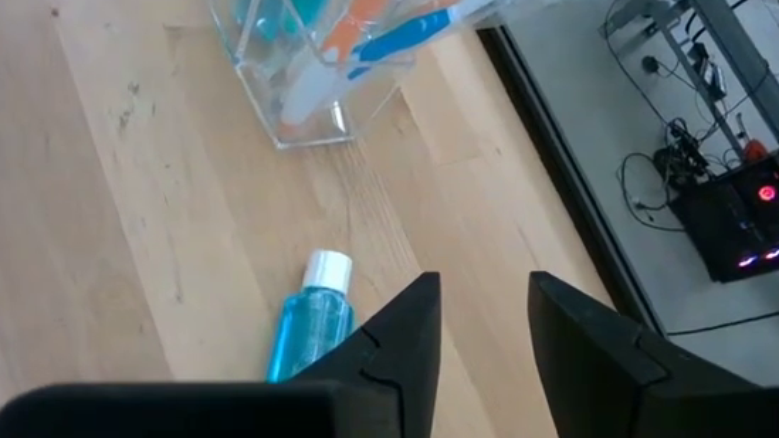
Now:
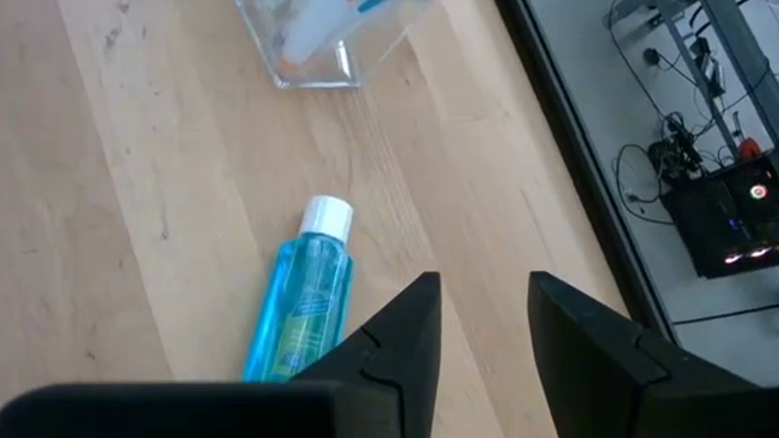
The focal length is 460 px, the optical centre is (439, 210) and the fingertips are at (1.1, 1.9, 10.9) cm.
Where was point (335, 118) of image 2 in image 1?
[333, 171]
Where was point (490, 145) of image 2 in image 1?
[482, 182]
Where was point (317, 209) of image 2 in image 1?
[318, 264]
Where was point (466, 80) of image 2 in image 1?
[457, 123]
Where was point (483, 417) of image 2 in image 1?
out of view
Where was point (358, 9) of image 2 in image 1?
[347, 77]
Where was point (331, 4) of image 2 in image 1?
[322, 74]
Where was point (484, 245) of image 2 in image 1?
[481, 280]
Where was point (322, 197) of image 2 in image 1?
[323, 252]
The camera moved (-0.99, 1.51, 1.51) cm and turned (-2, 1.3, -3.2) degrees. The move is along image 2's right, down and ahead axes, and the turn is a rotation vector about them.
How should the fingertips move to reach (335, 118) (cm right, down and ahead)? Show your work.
Match in image 1: (333, 171)
Lens distortion: small
Corrected for the turn = (333, 171) rotated by (2, -1.3, 3.2) degrees = (324, 148)
Disparity in y = 148 - 118 = 30 px
Pixels from centre = 148 - 210 = -62 px
Depth = (focal length · move down - pixels from centre · move ahead) / disparity = (460 · 1.51 - (-62) · 1.51) / 30 = (694.6 - (-93.62)) / 30 = 788.22 / 30 = 26.3 cm
Right of the camera = (x - centre x) · depth / focal length = (335 - 439) · 26.3 / 460 = -5.9 cm
Down from the camera = (y - centre y) · depth / focal length = (118 - 210) · 26.3 / 460 = -5.3 cm
Offset = (right, down, depth) - fingertips = (-5.9, -5.3, 26.3) - (1.1, 1.9, 10.9) = (-7.0, -7.2, 15.4) cm
Between the fingers? no
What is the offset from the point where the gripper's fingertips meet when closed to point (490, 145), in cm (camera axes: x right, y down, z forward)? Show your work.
Match in image 1: (482, 182)
Lens distortion: small
Corrected for the turn = (482, 182) rotated by (2, -1.3, 3.2) degrees = (474, 168)
Disparity in y = 168 - 145 = 23 px
Pixels from centre = 168 - 210 = -42 px
Depth = (focal length · move down - pixels from centre · move ahead) / disparity = (460 · 1.51 - (-42) · 1.51) / 23 = (694.6 - (-63.42)) / 23 = 758.02 / 23 = 33.0 cm
Right of the camera = (x - centre x) · depth / focal length = (490 - 439) · 33.0 / 460 = 3.7 cm
Down from the camera = (y - centre y) · depth / focal length = (145 - 210) · 33.0 / 460 = -4.7 cm
Offset = (right, down, depth) - fingertips = (3.7, -4.7, 33.0) - (1.1, 1.9, 10.9) = (2.6, -6.6, 22.1) cm
Between the fingers? no
